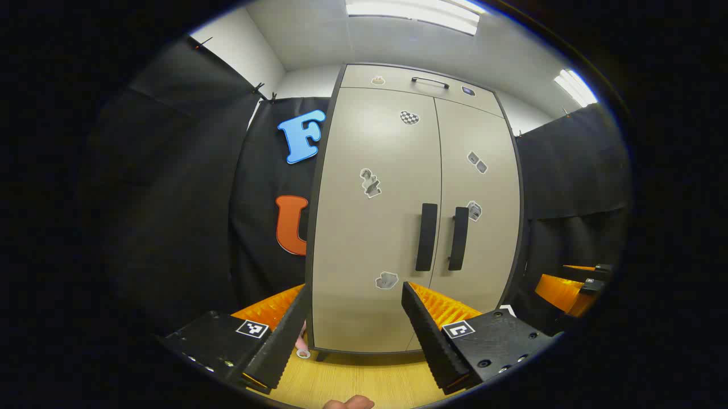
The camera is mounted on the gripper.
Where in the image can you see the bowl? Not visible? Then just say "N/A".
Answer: N/A
